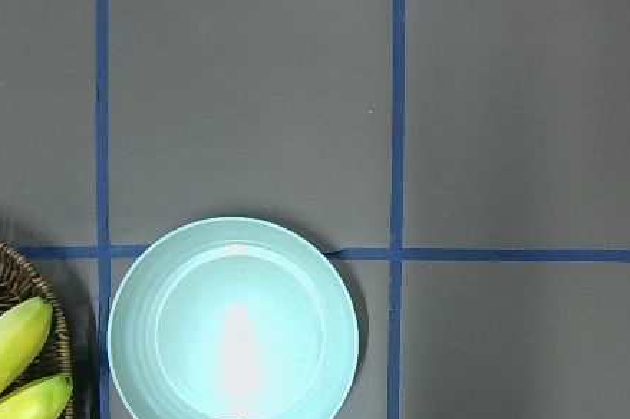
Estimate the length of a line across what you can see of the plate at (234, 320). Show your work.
Real span ≈ 19.3 cm
Edge pixels: (109, 322), (356, 355)
Span in the image = √((356 - 109)² + (355 - 322)²) = 249 px
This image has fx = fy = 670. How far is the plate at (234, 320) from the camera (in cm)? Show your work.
Distance from the camera = focal length · real span / span in the image = 670 · 19.3 / 249 = 51.9 cm
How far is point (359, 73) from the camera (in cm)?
53.6
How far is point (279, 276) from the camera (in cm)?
53.9
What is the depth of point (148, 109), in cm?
53.4
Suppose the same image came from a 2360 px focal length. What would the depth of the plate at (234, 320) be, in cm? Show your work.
Distance from the camera = focal length · real span / span in the image = 2360 · 19.3 / 249 = 182.9 cm
